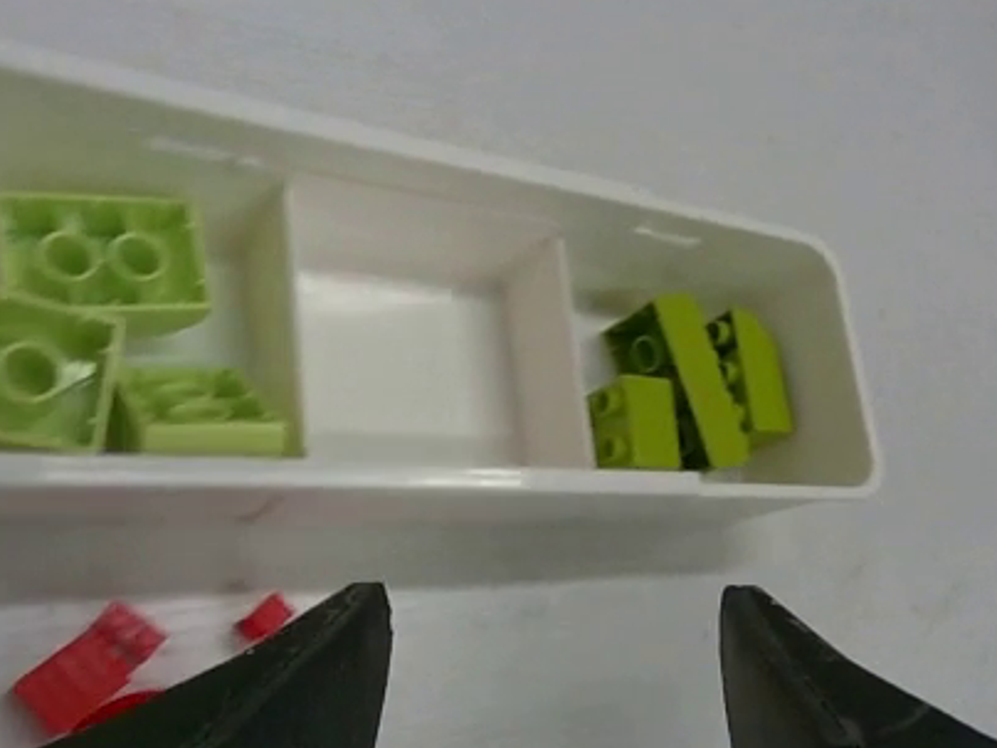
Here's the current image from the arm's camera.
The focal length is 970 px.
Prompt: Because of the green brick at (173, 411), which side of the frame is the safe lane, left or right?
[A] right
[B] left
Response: [A] right

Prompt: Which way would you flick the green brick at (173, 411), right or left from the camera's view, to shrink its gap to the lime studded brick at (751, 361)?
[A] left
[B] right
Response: [B] right

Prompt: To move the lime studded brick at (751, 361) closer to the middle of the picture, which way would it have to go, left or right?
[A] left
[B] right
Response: [A] left

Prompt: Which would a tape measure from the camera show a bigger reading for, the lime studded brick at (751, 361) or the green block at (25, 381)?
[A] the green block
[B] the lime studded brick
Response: [B] the lime studded brick

